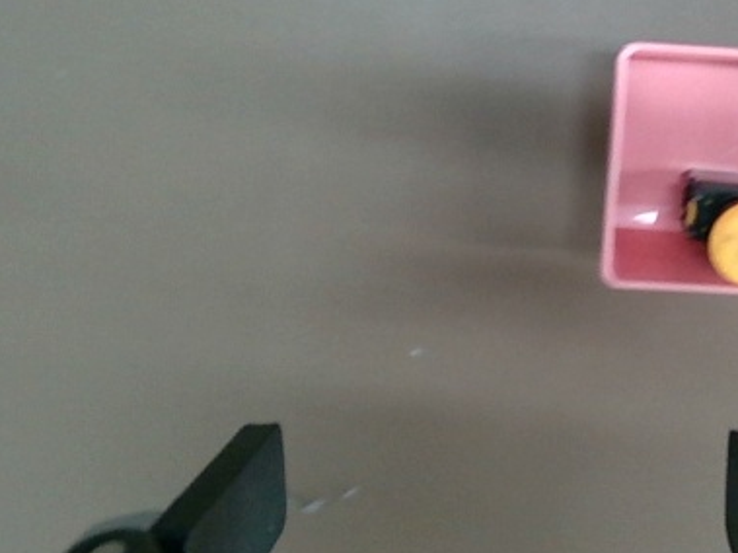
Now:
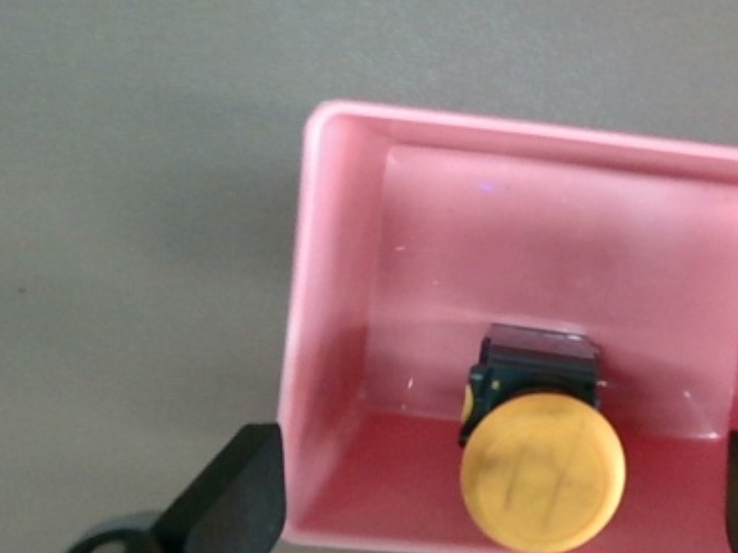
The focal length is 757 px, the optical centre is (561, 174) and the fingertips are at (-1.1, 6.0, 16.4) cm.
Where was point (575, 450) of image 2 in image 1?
out of view
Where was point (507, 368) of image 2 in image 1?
[715, 192]
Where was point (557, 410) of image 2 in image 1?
out of view
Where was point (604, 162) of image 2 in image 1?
out of view
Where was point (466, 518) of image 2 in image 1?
[707, 270]
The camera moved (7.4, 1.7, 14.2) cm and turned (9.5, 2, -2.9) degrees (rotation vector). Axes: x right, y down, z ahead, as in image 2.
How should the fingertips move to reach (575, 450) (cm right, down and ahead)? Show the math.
Match in image 1: out of view, so can't triangulate
Depth ≈ 17.5 cm
Right of the camera = (x - centre x) × depth / focal length = (575 - 561) × 17.5 / 757 = 0.3 cm
Down from the camera = (y - centre y) × depth / focal length = (450 - 174) × 17.5 / 757 = 6.4 cm
Offset = (right, down, depth) - fingertips = (0.3, 6.4, 17.5) - (-1.1, 6.0, 16.4) = (1.4, 0.4, 1.1) cm
If I closed now, would that point be between the fingertips? maybe
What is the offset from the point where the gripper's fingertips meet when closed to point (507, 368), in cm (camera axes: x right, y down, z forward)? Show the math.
Match in image 1: (715, 192)
Lens distortion: small
With the camera's turn undone = (715, 192) rotated by (-9.5, -2, 2.9) degrees = (686, 326)
Shift in x = 686 - 507 = 179 px
Pixels from centre = 686 - 561 = 125 px
Depth = (focal length × move right - pixels from centre × move ahead) / shift = (757 × 7.4 - 125 × 14.2) / 179 = (5601.8 - 1775) / 179 = 3826.8 / 179 = 21.4 cm
Right of the camera = (x - centre x) × depth / focal length = (507 - 561) × 21.4 / 757 = -1.5 cm
Down from the camera = (y - centre y) × depth / focal length = (368 - 174) × 21.4 / 757 = 5.5 cm
Offset = (right, down, depth) - fingertips = (-1.5, 5.5, 21.4) - (-1.1, 6.0, 16.4) = (-0.4, -0.5, 5.0) cm
If I closed now, would that point be between the fingertips? no
